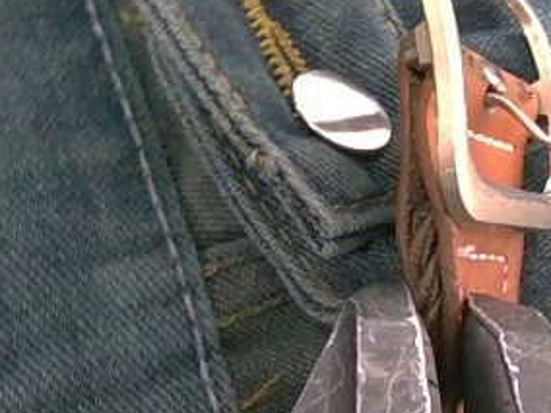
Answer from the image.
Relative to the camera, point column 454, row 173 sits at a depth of 3.6 in.
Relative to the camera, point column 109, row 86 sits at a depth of 4.7 in.
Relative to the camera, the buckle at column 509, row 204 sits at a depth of 3.8 in.
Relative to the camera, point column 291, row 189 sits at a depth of 4.3 in.
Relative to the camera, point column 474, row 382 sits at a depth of 3.1 in.
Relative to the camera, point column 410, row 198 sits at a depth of 3.8 in.
